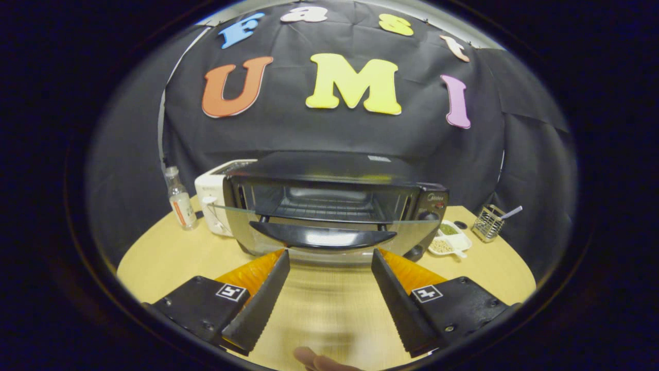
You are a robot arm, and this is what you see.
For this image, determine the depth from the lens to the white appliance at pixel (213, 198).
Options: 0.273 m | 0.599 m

0.273 m

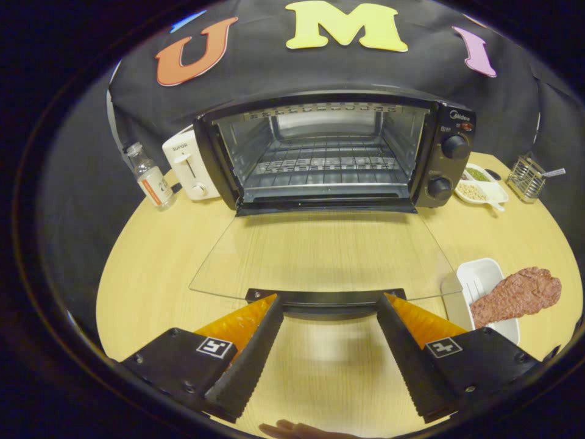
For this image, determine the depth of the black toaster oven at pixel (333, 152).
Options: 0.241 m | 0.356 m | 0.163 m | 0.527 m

0.356 m

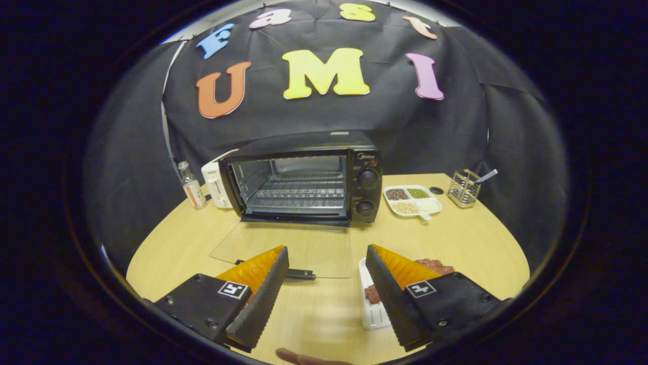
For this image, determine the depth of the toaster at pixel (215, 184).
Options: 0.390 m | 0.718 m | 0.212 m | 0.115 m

0.390 m

